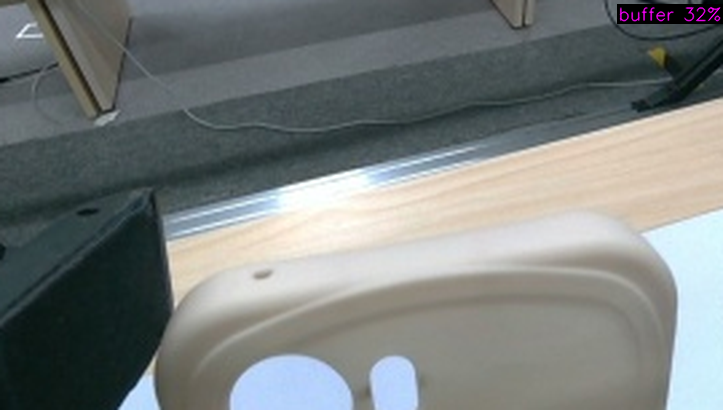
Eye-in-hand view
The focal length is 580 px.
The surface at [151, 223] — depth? around 85mm
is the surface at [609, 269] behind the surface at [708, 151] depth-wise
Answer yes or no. no
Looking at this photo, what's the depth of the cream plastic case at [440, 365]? around 84mm
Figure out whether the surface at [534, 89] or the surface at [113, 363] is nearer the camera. the surface at [113, 363]
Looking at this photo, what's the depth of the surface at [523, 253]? around 80mm
